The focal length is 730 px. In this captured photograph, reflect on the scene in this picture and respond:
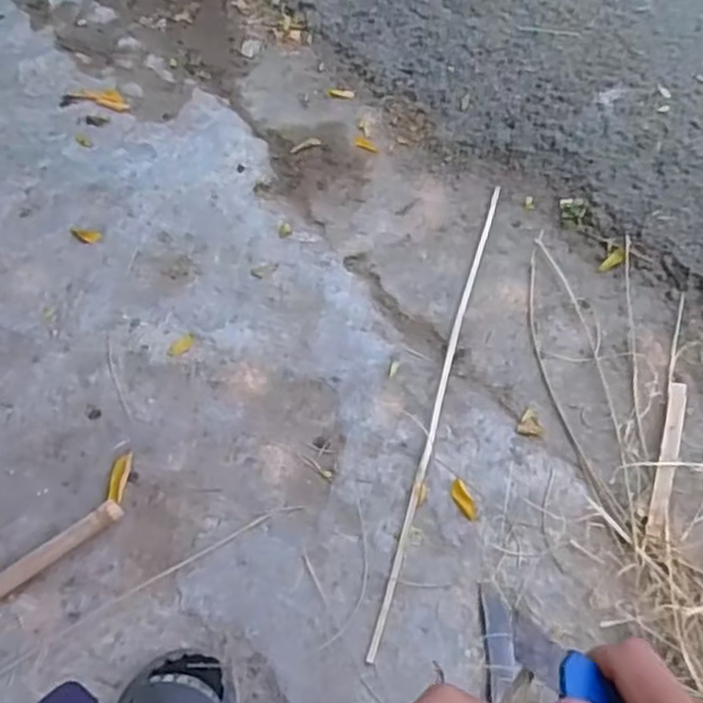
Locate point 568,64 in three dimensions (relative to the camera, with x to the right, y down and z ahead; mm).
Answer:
(446, -590, 1508)

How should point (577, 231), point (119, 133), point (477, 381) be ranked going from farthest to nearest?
point (119, 133), point (577, 231), point (477, 381)

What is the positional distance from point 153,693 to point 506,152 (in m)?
1.103

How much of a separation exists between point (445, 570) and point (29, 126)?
45.63 inches

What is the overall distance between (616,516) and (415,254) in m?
0.559

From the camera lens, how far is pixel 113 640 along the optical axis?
0.907 meters

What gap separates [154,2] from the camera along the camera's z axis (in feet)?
5.851

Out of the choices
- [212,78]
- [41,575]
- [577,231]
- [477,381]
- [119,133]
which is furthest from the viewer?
[212,78]

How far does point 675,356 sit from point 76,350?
95.5cm

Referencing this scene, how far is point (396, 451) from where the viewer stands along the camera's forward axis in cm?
107.5

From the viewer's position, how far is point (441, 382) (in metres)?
1.151

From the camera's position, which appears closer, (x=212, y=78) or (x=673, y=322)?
(x=673, y=322)

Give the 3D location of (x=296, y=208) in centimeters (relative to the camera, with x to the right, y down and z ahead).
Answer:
(-10.3, -26.7, 137.6)

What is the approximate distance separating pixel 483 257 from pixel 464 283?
0.226 feet

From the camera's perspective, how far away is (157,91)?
157.0cm

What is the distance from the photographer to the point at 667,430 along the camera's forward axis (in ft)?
3.546

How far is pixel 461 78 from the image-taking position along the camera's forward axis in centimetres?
150.9

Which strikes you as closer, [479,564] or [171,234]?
[479,564]

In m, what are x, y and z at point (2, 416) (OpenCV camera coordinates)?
(-0.511, 0.095, 1.075)

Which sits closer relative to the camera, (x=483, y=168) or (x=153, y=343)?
(x=153, y=343)

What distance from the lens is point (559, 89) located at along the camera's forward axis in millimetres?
1465

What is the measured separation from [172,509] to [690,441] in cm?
76.1

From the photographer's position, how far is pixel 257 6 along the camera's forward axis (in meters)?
1.736
